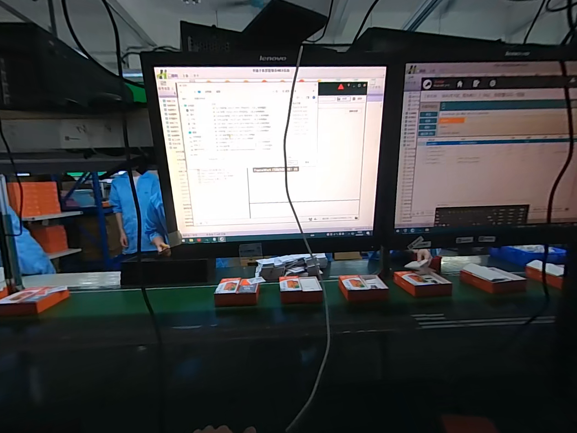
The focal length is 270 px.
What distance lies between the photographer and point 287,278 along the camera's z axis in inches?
53.67

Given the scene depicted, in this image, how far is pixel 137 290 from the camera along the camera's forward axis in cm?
156.5

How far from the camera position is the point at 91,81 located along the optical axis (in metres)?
0.621

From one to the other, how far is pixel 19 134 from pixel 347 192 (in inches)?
22.27

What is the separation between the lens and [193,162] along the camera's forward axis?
1.390 feet

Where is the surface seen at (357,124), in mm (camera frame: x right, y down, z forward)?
(110, -146, 426)

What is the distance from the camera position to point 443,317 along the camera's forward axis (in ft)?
3.250

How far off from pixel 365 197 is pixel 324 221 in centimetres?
8.2

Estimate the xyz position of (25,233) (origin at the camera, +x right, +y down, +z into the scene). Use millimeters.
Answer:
(-1700, 112, 1722)

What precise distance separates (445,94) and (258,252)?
1.313 ft

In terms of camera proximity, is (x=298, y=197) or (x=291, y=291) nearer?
(x=298, y=197)

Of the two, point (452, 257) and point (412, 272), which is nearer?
point (412, 272)

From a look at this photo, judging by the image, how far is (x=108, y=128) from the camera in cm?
46.0

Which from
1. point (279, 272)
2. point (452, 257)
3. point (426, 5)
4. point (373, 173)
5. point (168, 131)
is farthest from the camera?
point (452, 257)

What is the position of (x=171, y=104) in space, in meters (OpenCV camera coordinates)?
(-0.173, -0.167, 0.396)

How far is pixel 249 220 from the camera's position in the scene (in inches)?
18.04

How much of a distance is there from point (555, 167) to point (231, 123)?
521mm

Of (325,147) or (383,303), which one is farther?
(383,303)

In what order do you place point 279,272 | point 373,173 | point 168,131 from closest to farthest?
point 168,131 < point 373,173 < point 279,272

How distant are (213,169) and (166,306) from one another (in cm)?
128.6

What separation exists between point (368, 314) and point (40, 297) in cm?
152.0

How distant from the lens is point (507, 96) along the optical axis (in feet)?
1.414

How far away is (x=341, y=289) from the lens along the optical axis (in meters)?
1.262
